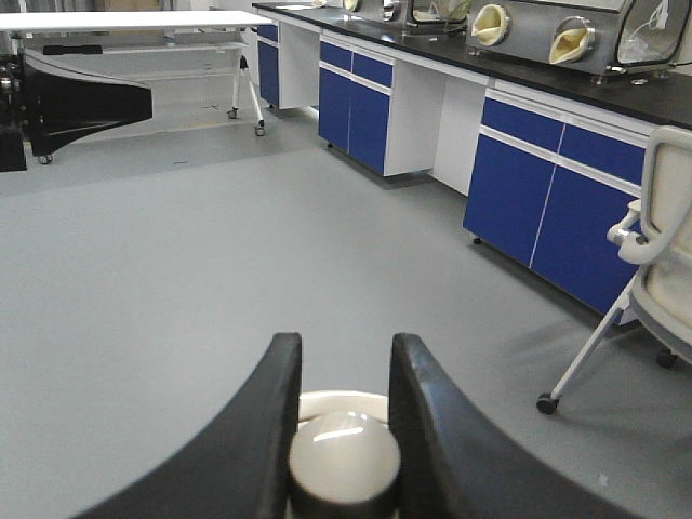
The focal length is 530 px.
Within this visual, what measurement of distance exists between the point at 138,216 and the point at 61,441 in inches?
51.42

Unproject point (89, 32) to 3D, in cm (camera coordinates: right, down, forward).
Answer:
(-142.1, -115.5, 296.2)

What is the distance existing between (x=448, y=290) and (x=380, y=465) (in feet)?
6.51

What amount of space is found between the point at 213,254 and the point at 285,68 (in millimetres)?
2033

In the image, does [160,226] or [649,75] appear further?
[160,226]

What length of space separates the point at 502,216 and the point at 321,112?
157.1 cm

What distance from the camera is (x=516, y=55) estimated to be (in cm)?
208.1

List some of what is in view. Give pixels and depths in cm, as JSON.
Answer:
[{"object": "chair", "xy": [665, 238], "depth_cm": 109.5}]

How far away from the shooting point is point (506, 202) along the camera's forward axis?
2.08 metres

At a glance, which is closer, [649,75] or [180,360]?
[180,360]

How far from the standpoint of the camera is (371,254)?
7.403ft

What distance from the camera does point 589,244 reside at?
70.51 inches

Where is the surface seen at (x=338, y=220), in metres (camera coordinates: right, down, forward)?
(-0.035, -0.103, 2.534)

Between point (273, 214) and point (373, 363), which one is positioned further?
point (273, 214)

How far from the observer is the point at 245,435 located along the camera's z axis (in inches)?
3.15

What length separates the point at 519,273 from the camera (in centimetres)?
218.2

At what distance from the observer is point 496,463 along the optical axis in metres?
0.07

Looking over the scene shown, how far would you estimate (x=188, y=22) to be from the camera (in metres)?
3.24
